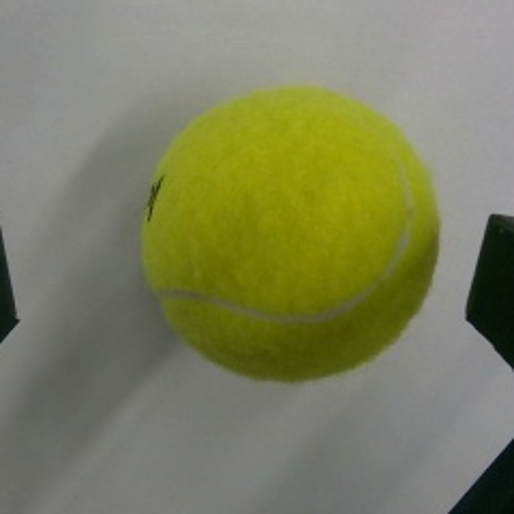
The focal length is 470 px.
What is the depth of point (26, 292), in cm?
13.4
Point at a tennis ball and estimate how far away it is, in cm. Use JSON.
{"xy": [292, 219], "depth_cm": 8.0}
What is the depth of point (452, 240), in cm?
15.8
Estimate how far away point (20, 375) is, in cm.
13.9
